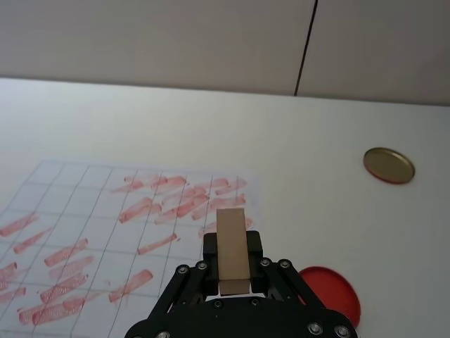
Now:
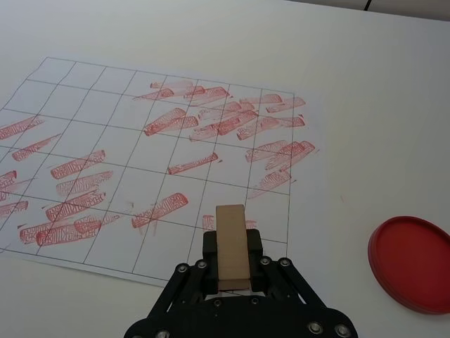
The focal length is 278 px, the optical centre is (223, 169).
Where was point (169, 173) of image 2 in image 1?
[139, 253]
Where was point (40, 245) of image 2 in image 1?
[35, 324]
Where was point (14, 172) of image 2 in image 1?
[15, 263]
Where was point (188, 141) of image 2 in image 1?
[153, 224]
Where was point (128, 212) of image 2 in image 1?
[105, 289]
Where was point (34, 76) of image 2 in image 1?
[31, 179]
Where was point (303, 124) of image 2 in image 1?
[244, 202]
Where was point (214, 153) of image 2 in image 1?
[173, 233]
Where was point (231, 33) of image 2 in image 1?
[189, 128]
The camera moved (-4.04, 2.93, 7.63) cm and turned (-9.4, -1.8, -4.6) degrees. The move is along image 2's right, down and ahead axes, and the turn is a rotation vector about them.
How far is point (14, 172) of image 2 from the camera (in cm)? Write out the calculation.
Same point in image 1: (15, 263)
Lens distortion: small
With the camera's turn undone = (15, 263) rotated by (9.4, 1.8, 4.6) degrees = (31, 198)
Shift in y = 198 - 172 = 26 px
Pixels from centre = 198 - 169 = 29 px
Depth = (focal length · move down - pixels from centre · move ahead) / shift = (278 · 2.93 - 29 · 7.63) / 26 = (814.54 - 221.27) / 26 = 593.27 / 26 = 22.8 cm
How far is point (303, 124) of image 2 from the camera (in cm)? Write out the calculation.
Same point in image 1: (244, 202)
Lens distortion: small
With the camera's turn undone = (244, 202) rotated by (9.4, 1.8, 4.6) degrees = (252, 158)
Shift in x = 252 - 303 = -51 px
Pixels from centre = 252 - 223 = 29 px
Depth = (focal length · move right - pixels from centre · move ahead) / shift = (278 · (-4.04) - 29 · 7.63) / (-51) = (-1123.12 - 221.27) / (-51) = -1344.39 / (-51) = 26.4 cm
